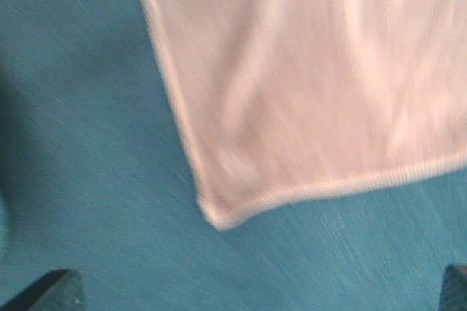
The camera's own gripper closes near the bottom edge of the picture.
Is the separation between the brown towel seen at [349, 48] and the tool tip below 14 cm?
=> no
